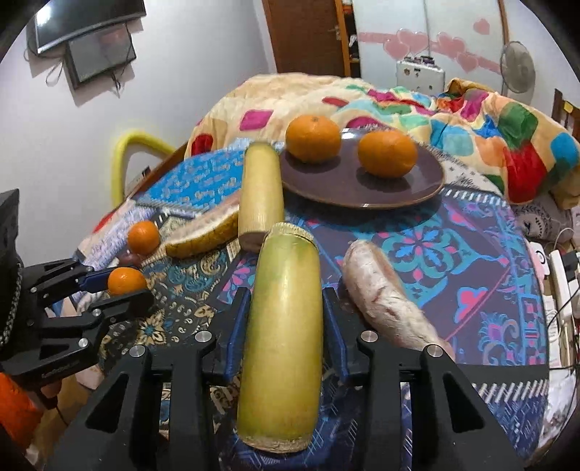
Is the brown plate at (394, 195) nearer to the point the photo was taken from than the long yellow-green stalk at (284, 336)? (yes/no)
No
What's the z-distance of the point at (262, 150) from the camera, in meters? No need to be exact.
Roughly 0.20 m from the viewpoint.
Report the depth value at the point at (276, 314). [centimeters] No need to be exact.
I'd say 9 cm.
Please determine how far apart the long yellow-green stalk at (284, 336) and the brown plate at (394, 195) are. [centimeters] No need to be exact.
Approximately 17 cm.
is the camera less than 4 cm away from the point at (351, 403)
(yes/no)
No
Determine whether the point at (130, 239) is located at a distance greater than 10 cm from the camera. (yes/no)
Yes
